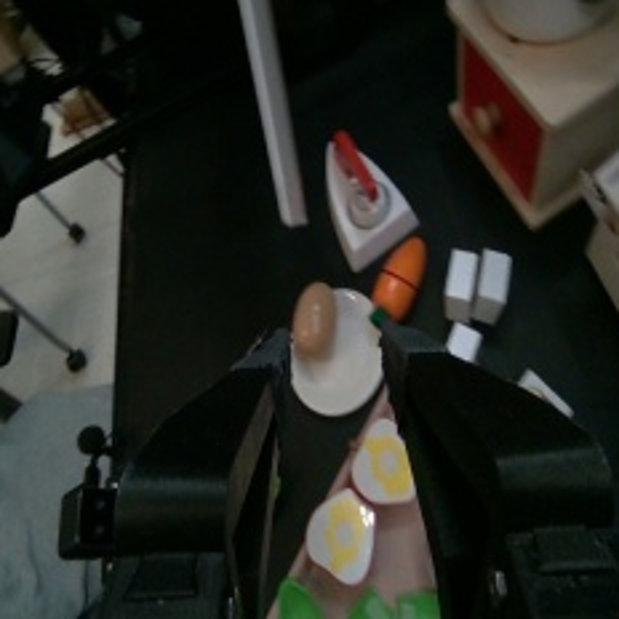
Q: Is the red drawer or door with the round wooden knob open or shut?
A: Shut
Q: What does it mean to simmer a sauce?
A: Cook it gently just below boiling
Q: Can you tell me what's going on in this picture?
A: A robot gripper with two black fingers hovers over a dark table scattered with toy food, a small plate, a toy iron and white blocks.
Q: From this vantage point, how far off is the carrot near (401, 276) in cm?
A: 39.2 centimetres
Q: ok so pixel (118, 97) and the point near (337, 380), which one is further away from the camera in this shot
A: Pixel (118, 97)
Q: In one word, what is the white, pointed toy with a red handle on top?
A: Iron
